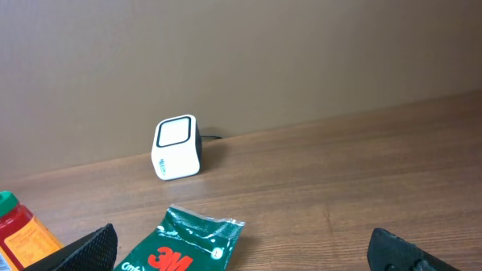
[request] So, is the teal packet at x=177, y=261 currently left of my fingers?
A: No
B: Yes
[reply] B
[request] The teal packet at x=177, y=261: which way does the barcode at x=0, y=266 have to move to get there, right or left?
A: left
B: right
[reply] B
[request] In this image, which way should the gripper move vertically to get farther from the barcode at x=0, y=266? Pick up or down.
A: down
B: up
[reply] B
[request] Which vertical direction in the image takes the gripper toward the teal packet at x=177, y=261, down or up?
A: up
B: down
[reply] B
